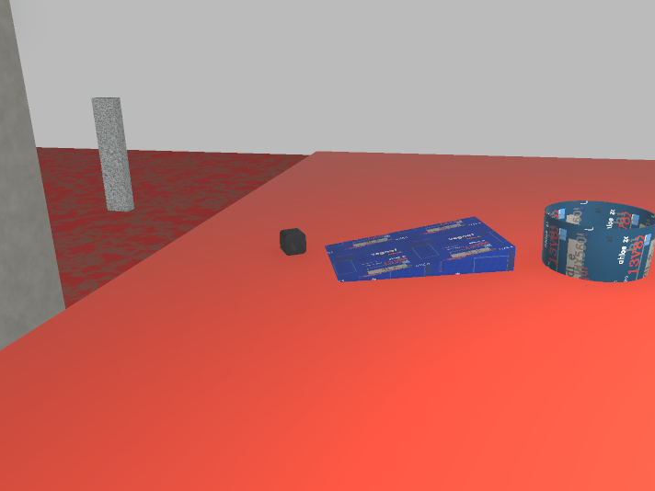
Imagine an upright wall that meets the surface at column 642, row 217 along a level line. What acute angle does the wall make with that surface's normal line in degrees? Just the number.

88

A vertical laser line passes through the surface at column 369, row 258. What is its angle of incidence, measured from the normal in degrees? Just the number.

8

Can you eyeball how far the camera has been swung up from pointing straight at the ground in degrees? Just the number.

71

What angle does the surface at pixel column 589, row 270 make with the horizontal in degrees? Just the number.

87

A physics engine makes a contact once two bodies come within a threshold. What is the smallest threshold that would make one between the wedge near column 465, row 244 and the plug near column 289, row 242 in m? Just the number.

0.026

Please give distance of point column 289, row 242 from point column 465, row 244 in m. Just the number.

0.213

